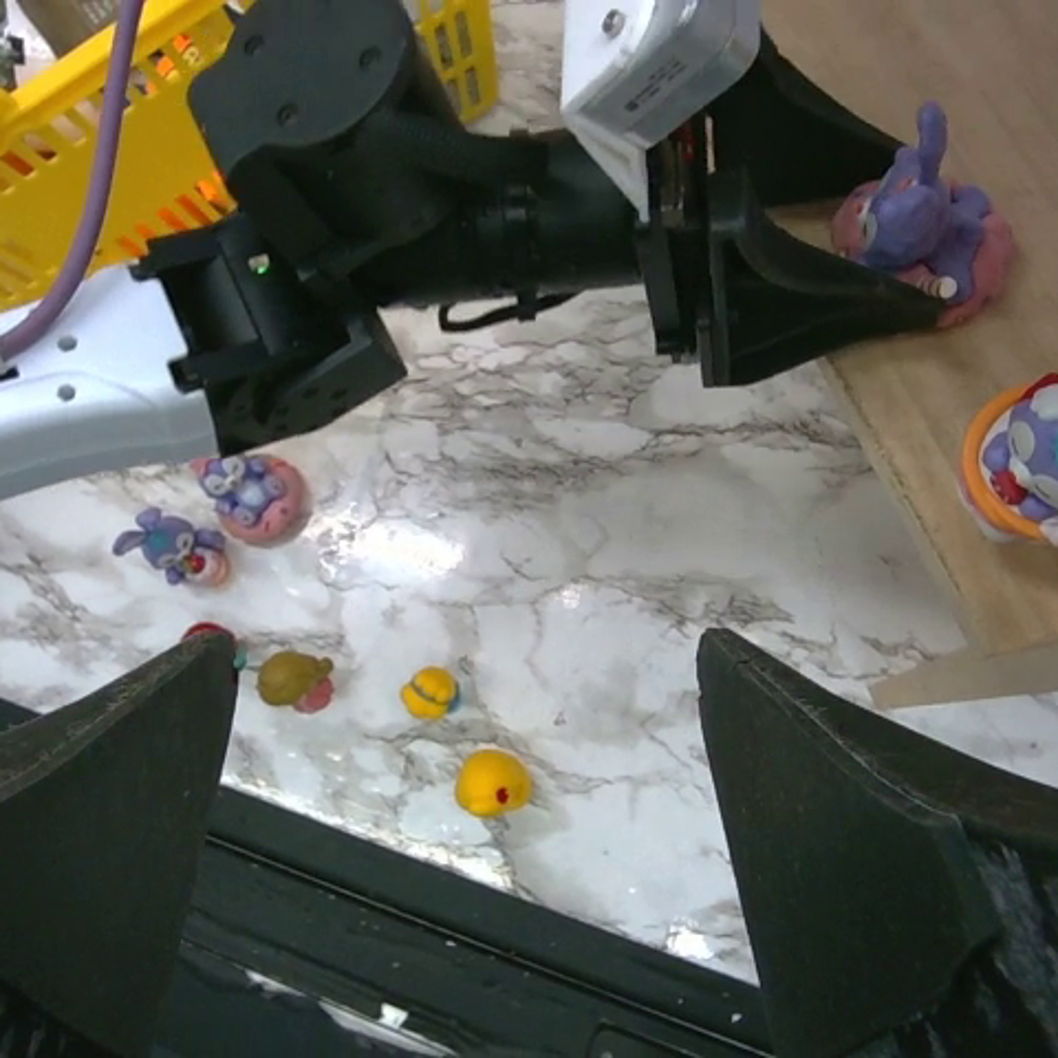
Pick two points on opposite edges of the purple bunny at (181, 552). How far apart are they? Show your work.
True size ~ 7.7 cm
Edge pixels: (125, 531), (228, 570)
Size in pixels = sqrt((228 - 125)**2 + (570 - 531)**2) = 110 px
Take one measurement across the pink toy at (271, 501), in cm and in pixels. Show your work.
True size ~ 6.0 cm
Edge pixels: (217, 501), (307, 501)
Size in pixels = 307 - 217 = 90 px
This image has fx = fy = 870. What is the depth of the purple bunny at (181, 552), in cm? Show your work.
Distance = focal length * true size / size in pixels = 870 * 7.7 / 110 = 60.9 cm
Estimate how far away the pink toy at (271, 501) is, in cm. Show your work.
Distance = focal length * true size / size in pixels = 870 * 6.0 / 90 = 58.0 cm
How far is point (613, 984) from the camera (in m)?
0.503
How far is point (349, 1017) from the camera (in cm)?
52.6
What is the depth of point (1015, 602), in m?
0.305
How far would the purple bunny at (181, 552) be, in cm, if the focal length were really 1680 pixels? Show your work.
Distance = focal length * true size / size in pixels = 1680 * 7.7 / 110 = 117.6 cm
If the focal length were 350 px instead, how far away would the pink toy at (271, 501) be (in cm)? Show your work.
Distance = focal length * true size / size in pixels = 350 * 6.0 / 90 = 23.3 cm
